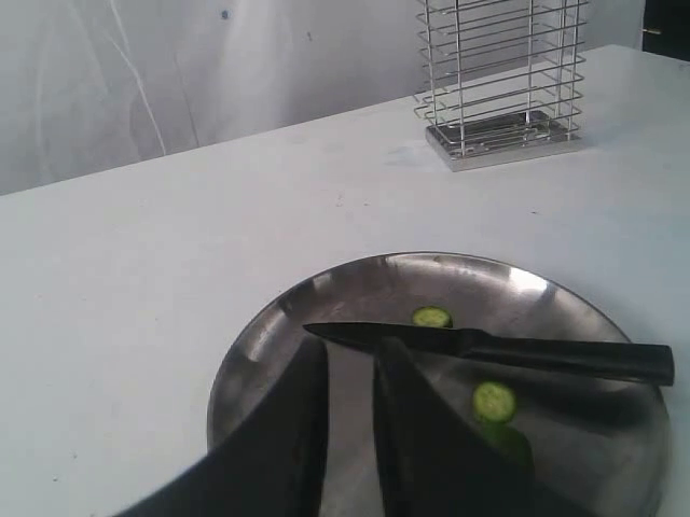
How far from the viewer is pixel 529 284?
1.250 feet

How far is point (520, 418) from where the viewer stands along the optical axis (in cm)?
29.6

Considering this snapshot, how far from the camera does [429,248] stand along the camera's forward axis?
45.2cm

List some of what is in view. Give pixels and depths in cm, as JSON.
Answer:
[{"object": "knife", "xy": [518, 353], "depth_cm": 31.0}, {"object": "plate", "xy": [357, 265], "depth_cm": 42.1}]

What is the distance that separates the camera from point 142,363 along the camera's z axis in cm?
36.4

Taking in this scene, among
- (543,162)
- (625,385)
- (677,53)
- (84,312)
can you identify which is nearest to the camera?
(625,385)

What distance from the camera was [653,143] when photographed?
59.7 cm

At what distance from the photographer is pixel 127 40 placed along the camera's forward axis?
75.6 centimetres

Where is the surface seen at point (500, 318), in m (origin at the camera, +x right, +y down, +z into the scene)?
(0.108, 0.057, 0.365)

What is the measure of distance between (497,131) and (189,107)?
0.462m

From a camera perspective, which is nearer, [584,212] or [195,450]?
[195,450]

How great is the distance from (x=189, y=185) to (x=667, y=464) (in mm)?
533

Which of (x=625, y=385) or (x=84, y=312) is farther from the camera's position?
(x=84, y=312)

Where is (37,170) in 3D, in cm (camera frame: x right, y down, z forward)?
(-44.6, -9.3, 78.1)

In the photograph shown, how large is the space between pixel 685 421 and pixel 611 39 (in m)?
0.914

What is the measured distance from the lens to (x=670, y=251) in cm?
41.7

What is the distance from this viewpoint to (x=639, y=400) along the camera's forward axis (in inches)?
11.57

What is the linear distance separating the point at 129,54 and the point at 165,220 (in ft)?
1.115
